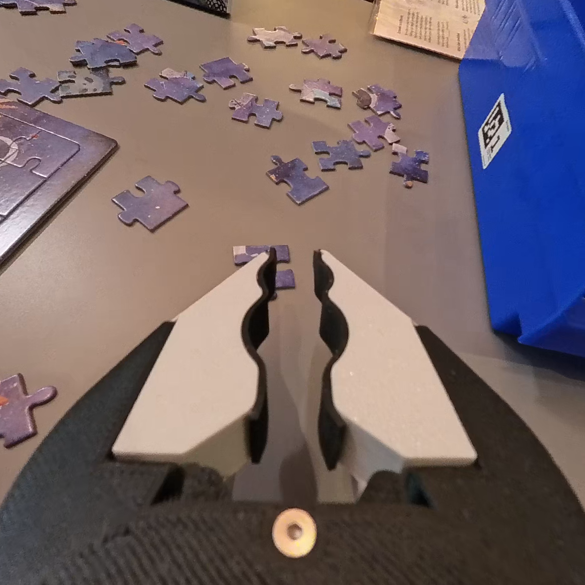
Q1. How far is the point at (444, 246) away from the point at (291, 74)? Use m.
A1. 0.19 m

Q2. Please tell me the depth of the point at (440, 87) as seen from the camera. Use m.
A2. 0.30 m

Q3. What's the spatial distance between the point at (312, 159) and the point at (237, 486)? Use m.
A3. 0.20 m

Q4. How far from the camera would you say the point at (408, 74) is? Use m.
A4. 0.31 m

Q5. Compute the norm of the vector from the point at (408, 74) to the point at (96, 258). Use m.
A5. 0.29 m

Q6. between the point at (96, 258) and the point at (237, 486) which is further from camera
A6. The point at (96, 258)

